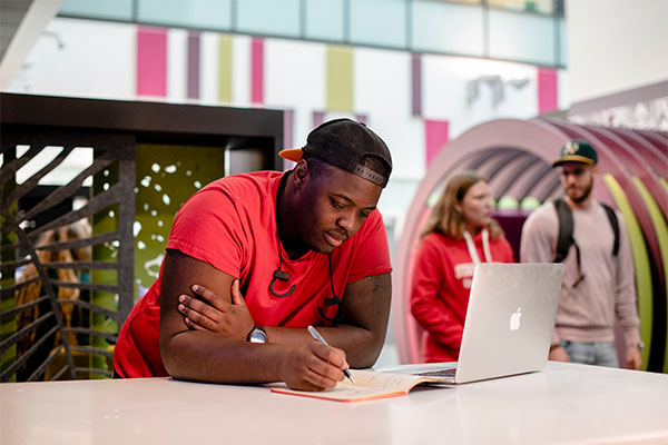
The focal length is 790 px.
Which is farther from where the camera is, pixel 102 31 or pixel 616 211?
pixel 102 31

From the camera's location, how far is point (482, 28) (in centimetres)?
1148

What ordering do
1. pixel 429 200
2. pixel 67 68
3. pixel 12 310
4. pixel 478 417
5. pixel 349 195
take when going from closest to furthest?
pixel 478 417 → pixel 349 195 → pixel 12 310 → pixel 429 200 → pixel 67 68

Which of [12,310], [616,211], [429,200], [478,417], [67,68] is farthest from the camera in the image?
[67,68]

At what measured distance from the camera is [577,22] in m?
8.33

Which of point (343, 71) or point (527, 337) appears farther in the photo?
point (343, 71)

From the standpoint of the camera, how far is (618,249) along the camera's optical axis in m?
4.36

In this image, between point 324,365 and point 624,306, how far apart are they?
318 cm

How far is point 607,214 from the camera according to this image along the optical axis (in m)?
4.44

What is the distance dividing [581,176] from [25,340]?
9.95ft

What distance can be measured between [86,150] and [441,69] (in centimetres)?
1084

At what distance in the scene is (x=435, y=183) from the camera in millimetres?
7082

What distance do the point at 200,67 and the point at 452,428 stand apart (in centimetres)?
1111

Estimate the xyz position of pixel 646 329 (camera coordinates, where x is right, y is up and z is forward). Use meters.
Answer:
(2.07, -0.71, 5.21)

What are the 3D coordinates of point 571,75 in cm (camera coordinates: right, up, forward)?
(252, 156, 832)

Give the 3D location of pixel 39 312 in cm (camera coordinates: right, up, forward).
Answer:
(-141, -43, 376)

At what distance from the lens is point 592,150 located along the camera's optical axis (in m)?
4.45

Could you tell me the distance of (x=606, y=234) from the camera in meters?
4.36

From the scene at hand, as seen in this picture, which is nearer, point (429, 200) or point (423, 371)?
point (423, 371)

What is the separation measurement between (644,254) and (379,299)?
3466 millimetres

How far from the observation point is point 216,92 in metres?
12.0

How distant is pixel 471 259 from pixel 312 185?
2516 millimetres

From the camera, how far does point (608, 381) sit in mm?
2039
